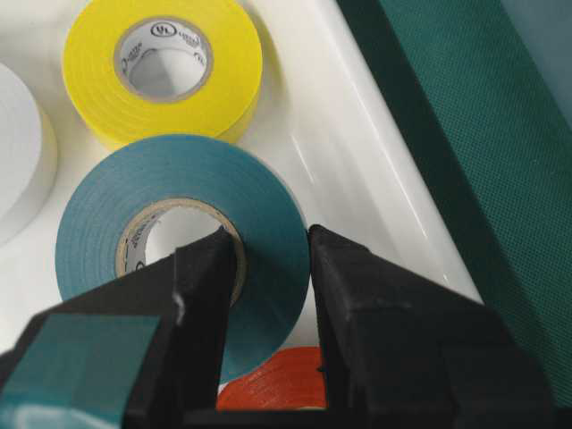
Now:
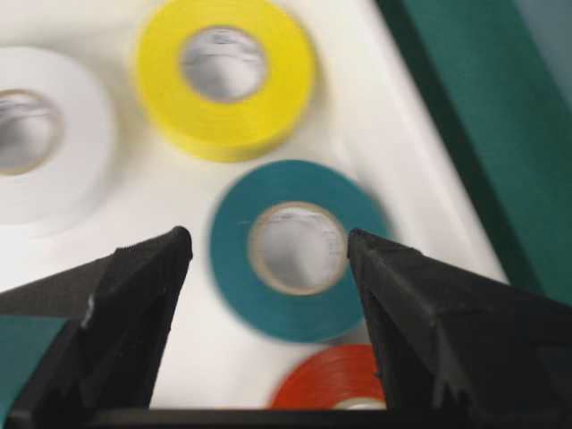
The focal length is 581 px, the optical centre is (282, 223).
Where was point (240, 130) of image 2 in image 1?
[183, 130]
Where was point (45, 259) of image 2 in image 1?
out of view
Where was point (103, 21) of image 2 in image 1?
[32, 15]
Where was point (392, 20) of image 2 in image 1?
[353, 5]
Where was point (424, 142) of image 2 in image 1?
[384, 138]
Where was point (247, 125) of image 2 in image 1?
[190, 125]
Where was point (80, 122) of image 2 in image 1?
[3, 128]
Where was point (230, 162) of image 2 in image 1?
hidden
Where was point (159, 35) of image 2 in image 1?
[91, 28]
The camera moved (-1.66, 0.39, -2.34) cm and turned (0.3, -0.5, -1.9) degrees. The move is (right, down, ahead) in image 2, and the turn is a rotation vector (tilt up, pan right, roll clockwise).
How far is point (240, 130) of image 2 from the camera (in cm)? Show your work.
Match in image 1: (183, 130)
Lens distortion: small
With the camera's turn undone = (183, 130) rotated by (-0.3, 0.5, 1.9) degrees = (191, 130)
Shift in x = 191 - 240 = -49 px
Pixels from centre = 191 - 282 = -91 px
Depth = (focal length * move right - pixels from centre * move ahead) / shift = (581 * (-1.66) - (-91) * (-2.34)) / (-49) = (-964.46 - 212.94) / (-49) = -1177.4 / (-49) = 24.0 cm
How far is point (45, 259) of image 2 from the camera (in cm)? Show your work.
Match in image 1: out of view, so can't triangulate
Depth by eye: about 23.7 cm
